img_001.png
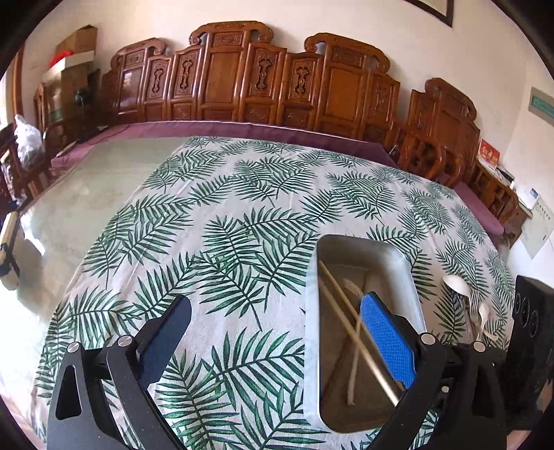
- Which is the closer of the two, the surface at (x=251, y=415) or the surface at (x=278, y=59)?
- the surface at (x=251, y=415)
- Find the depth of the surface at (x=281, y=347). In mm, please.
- 196 millimetres
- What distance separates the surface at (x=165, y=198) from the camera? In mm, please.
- 344 millimetres
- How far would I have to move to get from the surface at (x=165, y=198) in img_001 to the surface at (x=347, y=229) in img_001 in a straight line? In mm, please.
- 324 millimetres
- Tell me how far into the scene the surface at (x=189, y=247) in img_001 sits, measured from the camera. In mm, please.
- 274 millimetres
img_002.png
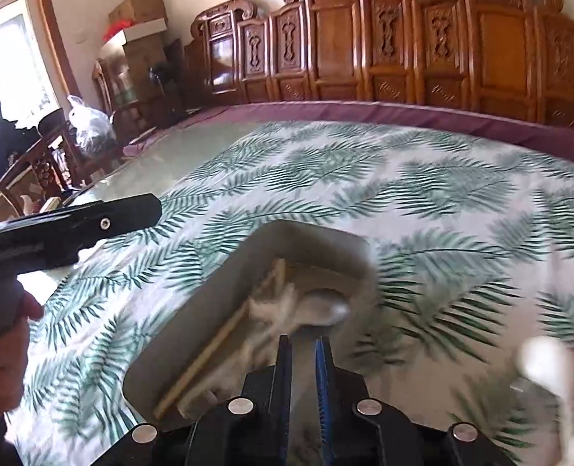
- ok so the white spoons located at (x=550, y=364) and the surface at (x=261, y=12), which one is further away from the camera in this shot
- the surface at (x=261, y=12)
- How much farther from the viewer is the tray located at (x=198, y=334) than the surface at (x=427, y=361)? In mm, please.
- 40 millimetres
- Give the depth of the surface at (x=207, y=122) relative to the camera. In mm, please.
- 1433 millimetres
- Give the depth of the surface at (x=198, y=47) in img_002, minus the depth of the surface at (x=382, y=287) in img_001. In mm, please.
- 1369 millimetres
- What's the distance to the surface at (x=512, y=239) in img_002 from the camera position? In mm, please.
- 279 millimetres
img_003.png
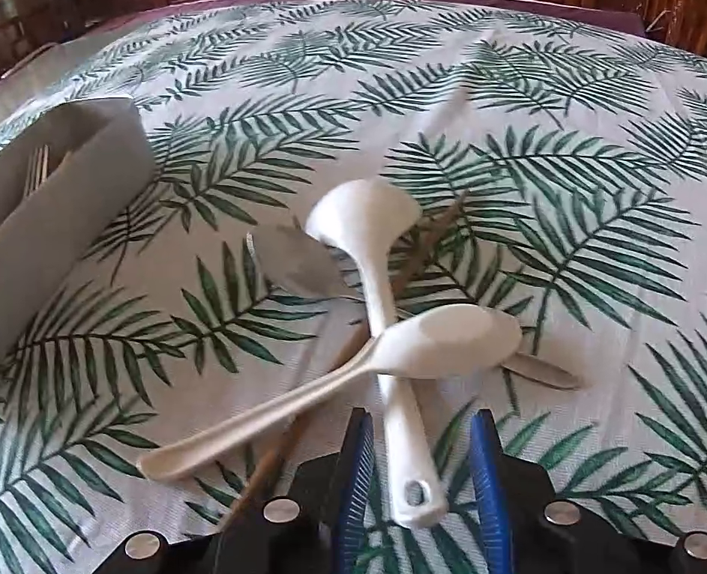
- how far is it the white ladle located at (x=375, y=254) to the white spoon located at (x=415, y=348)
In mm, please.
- 48 millimetres
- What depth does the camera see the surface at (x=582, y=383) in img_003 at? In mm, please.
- 156 millimetres
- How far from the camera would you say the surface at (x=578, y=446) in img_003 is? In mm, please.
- 139 millimetres
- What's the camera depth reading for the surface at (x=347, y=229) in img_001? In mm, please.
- 341 millimetres
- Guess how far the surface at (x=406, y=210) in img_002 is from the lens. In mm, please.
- 356 millimetres
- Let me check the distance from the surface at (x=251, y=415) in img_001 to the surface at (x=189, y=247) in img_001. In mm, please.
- 220 millimetres
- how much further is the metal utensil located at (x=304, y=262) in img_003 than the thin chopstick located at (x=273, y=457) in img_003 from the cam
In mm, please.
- 46 millimetres
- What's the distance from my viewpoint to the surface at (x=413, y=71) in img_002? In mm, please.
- 1031 millimetres
